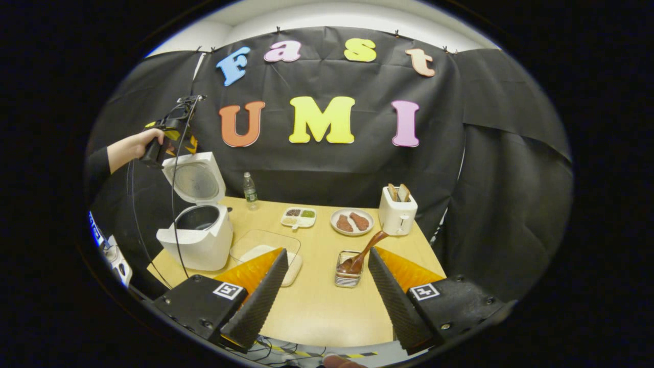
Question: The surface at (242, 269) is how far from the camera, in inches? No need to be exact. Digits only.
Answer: 4

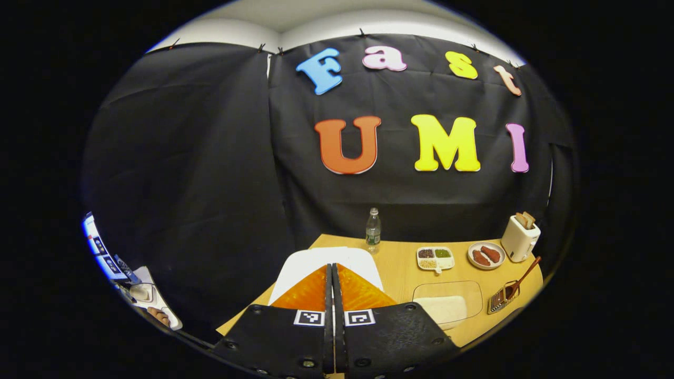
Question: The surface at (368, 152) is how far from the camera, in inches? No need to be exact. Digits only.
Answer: 28

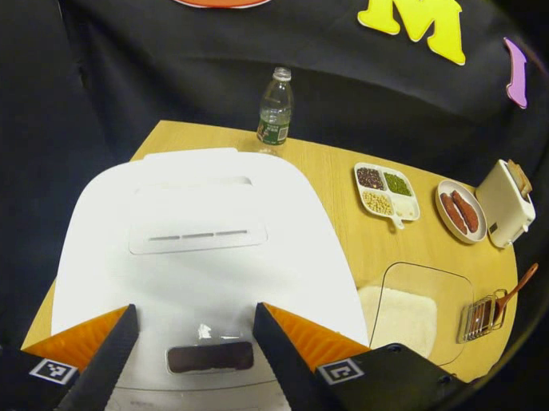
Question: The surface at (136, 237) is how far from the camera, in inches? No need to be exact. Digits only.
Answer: 7

